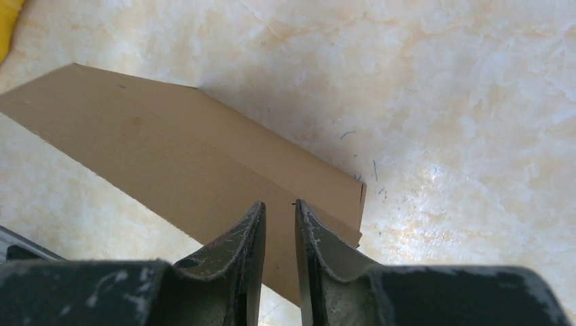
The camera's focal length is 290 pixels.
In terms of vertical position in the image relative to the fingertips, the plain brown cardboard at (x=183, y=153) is further up.
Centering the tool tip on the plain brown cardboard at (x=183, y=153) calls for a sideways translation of 6.7 cm left.
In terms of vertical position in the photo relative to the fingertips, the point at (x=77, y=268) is further down.
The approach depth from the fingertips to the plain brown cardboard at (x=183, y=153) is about 5.5 cm.
